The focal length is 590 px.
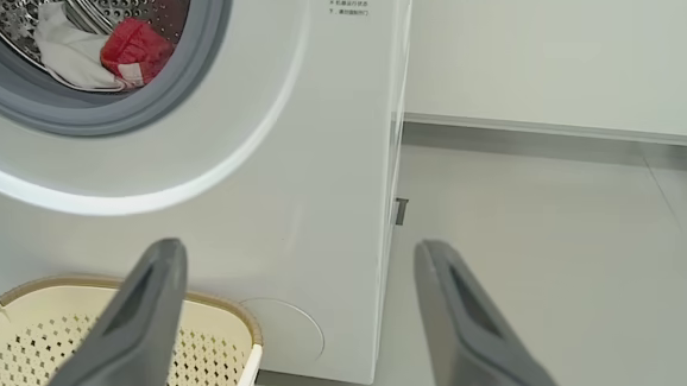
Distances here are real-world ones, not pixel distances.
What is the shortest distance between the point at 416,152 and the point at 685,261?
19.38 inches

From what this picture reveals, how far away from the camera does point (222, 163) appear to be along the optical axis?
513 millimetres

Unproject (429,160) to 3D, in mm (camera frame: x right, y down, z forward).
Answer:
(161, -61, 1160)

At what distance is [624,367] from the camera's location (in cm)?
69.9

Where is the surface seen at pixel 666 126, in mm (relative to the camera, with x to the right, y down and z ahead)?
(540, -110, 1055)

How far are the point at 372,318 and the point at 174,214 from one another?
0.220 meters

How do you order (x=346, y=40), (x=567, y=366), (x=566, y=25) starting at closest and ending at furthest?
(x=346, y=40)
(x=567, y=366)
(x=566, y=25)

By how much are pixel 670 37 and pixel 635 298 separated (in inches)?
17.05

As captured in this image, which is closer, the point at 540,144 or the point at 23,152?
the point at 23,152

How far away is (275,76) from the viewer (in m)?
0.471

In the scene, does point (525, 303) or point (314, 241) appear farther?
point (525, 303)

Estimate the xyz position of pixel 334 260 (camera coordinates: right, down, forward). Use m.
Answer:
(-0.010, 0.063, 0.541)

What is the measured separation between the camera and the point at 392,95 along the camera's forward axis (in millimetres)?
462

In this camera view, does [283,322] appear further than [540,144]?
No

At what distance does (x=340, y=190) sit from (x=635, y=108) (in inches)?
29.24

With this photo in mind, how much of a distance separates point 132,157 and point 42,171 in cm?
10.0

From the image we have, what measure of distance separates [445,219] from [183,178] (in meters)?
0.548

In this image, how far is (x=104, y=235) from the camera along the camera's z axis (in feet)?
1.811

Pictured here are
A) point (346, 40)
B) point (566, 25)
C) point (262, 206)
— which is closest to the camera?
point (346, 40)

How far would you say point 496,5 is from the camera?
3.260ft

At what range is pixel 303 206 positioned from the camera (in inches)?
20.12

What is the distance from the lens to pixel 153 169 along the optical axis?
1.730 ft

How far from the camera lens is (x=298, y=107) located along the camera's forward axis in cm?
46.5
